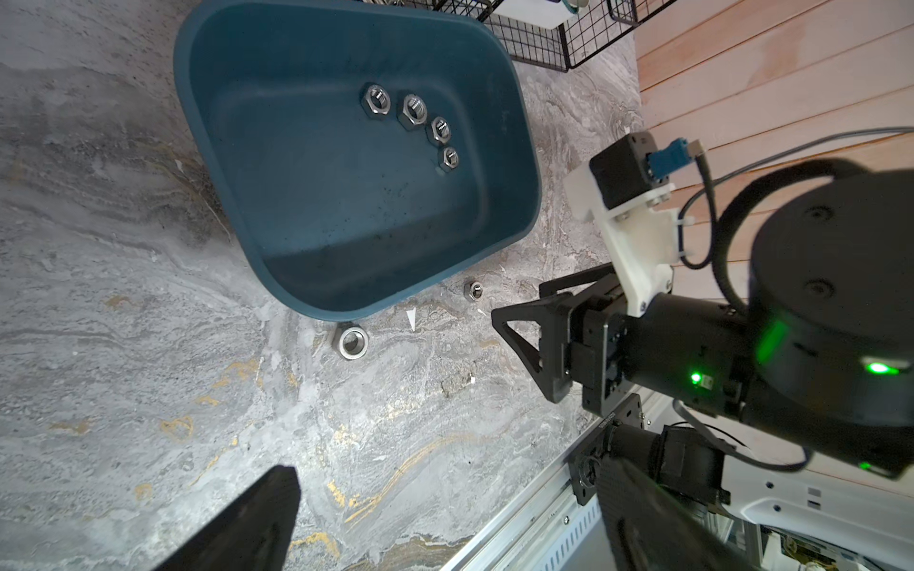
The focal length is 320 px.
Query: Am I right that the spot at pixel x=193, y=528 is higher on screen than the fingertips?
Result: no
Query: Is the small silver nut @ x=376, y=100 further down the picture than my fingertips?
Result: no
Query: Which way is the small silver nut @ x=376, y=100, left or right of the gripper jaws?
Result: left
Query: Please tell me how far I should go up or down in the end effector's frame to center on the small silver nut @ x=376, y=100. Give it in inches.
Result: 4.0 inches up
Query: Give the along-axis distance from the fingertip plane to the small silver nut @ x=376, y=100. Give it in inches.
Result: 9.1 inches
